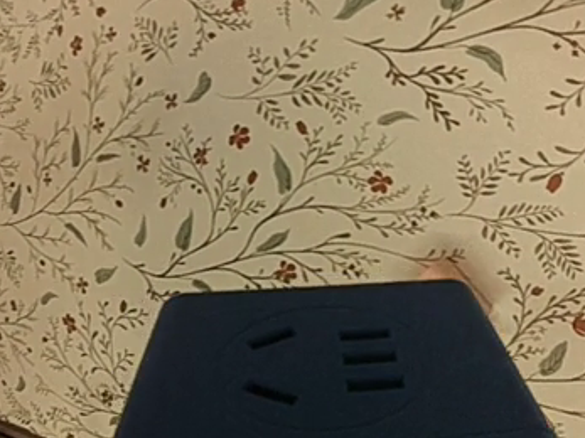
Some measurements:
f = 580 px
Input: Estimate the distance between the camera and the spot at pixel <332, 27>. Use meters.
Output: In this image, the depth of the spot at pixel <332, 27> is roughly 0.345 m.
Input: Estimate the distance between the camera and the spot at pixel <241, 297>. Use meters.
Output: In this image, the depth of the spot at pixel <241, 297> is roughly 0.100 m.
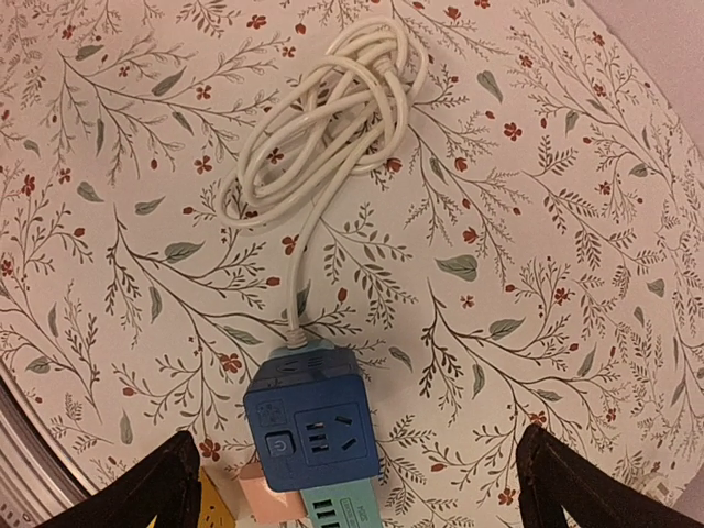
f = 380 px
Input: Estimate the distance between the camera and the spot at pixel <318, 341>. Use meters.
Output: In this image, the depth of the spot at pixel <318, 341> is roughly 0.257 m.
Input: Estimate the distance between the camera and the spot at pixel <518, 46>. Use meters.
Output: In this image, the depth of the spot at pixel <518, 46> is roughly 0.290 m.
